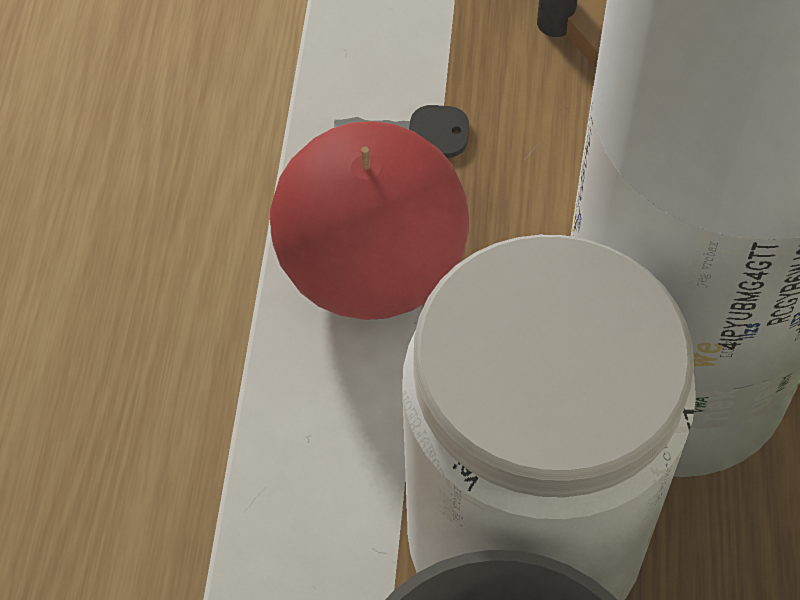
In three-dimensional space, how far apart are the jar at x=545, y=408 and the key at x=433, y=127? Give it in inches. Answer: 9.4
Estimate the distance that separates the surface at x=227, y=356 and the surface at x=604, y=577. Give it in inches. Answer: 34.1
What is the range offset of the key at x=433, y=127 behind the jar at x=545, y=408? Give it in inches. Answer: 8.4
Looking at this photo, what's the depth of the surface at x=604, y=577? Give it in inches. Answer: 17.1
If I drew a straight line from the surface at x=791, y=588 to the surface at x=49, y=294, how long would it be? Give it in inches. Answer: 37.0
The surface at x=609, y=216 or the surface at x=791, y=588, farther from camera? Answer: surface at x=791, y=588
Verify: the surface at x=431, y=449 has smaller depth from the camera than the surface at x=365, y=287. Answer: yes
